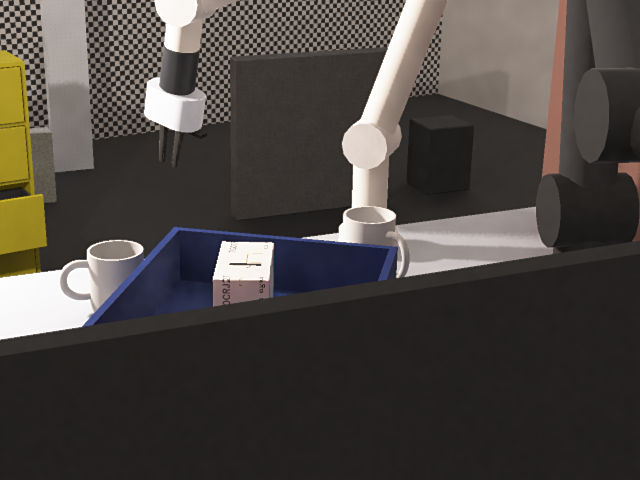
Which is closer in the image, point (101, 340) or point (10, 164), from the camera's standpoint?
point (101, 340)

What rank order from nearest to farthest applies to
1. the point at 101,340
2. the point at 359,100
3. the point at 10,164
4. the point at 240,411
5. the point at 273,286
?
the point at 101,340, the point at 240,411, the point at 273,286, the point at 10,164, the point at 359,100

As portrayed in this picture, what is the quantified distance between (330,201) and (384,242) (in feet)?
8.391

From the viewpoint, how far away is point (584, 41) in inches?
46.41

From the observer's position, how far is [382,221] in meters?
1.445

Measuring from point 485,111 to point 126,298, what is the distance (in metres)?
4.368

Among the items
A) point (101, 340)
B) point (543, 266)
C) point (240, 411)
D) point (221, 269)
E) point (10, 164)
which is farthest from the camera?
point (10, 164)

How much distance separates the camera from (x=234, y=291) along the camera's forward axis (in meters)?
1.260

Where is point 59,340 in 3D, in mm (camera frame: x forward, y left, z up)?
(573, 139, -54)

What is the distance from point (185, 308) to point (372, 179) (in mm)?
335

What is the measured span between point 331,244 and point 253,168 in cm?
242.5

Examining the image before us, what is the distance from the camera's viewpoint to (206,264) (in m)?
1.426

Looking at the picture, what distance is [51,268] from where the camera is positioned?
3.381 m

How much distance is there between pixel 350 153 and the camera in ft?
4.898

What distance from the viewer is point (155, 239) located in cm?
363.7

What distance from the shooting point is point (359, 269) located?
138.6cm

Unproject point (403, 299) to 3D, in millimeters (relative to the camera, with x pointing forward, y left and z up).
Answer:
(645, -50, -36)

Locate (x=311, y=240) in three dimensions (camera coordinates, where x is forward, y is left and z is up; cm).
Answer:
(139.0, 1.1, -0.1)

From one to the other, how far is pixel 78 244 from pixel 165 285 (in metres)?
2.283

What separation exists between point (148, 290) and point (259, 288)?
15.0cm

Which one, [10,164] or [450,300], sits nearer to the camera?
[450,300]

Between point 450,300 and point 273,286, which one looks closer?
point 450,300

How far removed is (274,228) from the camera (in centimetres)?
376.2
